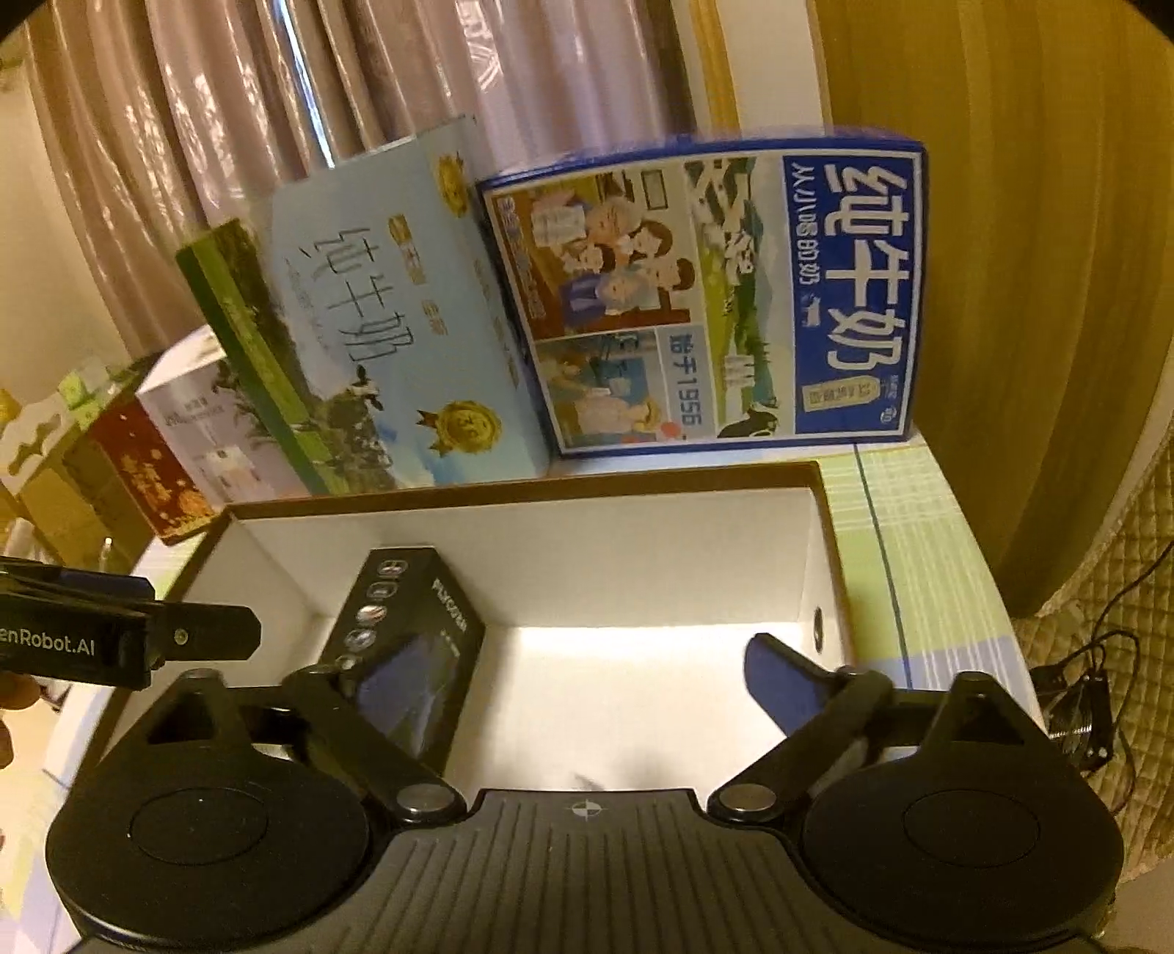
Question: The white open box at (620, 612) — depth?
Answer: Approx. 30.3 centimeters

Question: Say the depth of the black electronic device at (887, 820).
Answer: Approx. 4.8 centimeters

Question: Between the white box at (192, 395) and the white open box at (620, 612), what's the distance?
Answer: Approx. 37.9 centimeters

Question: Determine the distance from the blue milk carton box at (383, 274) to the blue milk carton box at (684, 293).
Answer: Approx. 19.0 centimeters

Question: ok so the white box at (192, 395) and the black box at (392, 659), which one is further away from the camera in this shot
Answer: The white box

